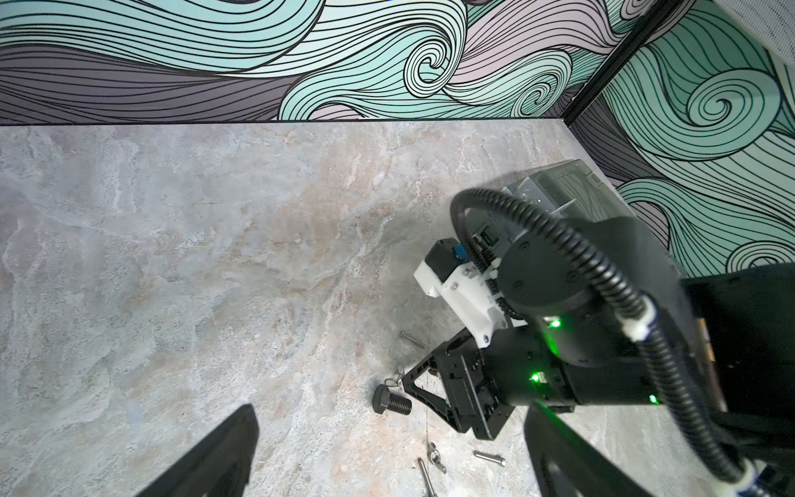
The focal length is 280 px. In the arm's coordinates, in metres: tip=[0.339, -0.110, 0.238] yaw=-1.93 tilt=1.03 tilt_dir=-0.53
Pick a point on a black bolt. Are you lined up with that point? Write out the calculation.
Black bolt: at (387, 401)
Going straight down, the gripper lands at: (334, 425)
Gap right in the image ~ 0.052 m
Gap up in the image ~ 0.021 m
Image right, in the arm's axes = (cos(yaw), sin(yaw)) = (cos(-1.93), sin(-1.93)) = (-0.352, -0.936)
Image up, in the arm's axes = (-sin(yaw), cos(yaw)) = (0.936, -0.352)
Move = gap right * image right + gap up * image up = 0.052 * (-0.352, -0.936) + 0.021 * (0.936, -0.352) = (0.001, -0.056) m
Goal = tip + move = (0.339, -0.110) + (0.001, -0.056) = (0.340, -0.166) m
Distance to move = sqrt(0.001**2 + (-0.056)**2) = 0.056 m
Lined up (within 0.02 m)? 0.056 >= 0.02, so no
